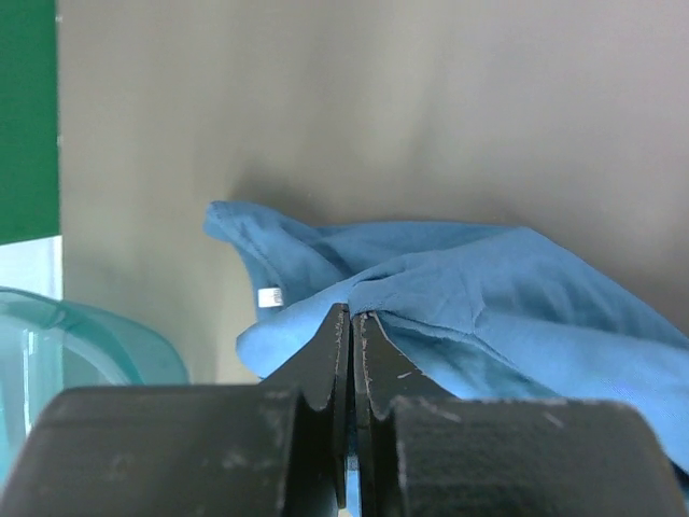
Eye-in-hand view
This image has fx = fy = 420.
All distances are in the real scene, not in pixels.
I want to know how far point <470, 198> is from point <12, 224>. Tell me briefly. Close to 14.7 in.
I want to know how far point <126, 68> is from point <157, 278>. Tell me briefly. Close to 6.8 in.
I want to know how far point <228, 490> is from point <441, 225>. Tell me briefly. Close to 10.2 in.
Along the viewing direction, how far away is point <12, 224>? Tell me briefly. Estimated at 13.9 in.
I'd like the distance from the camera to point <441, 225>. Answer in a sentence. Point <441, 225> sits about 10.9 in away.
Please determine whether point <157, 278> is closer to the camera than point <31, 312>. No
